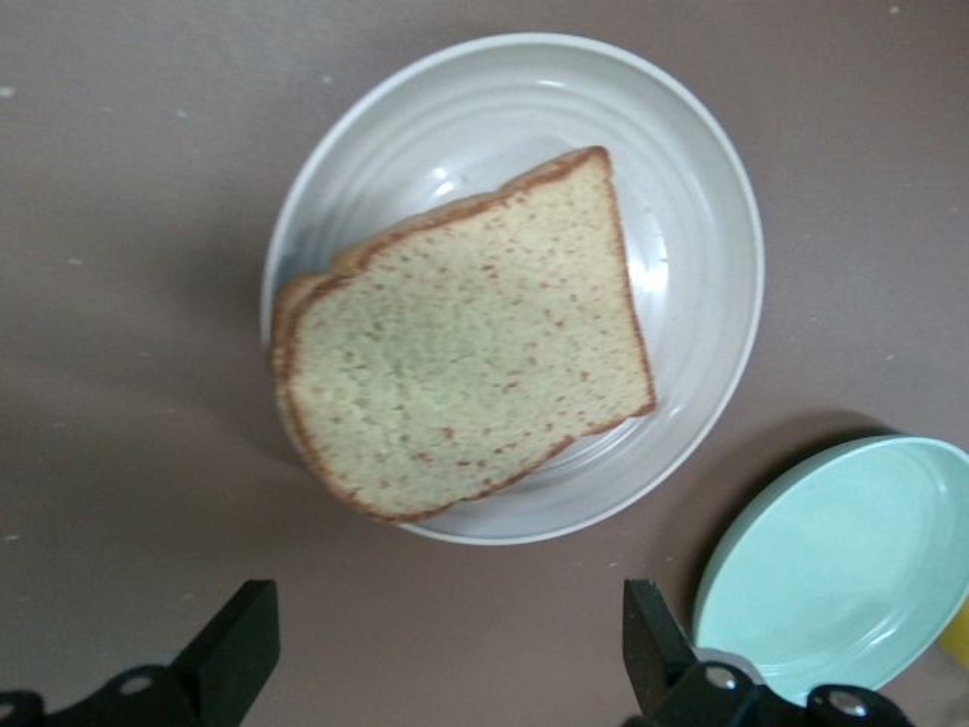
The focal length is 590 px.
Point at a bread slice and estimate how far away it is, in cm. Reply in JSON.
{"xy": [465, 341], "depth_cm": 21.8}
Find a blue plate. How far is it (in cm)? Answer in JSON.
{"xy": [836, 579], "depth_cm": 37.1}
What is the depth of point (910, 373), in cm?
32.9
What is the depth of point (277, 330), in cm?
19.2
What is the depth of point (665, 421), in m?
0.28
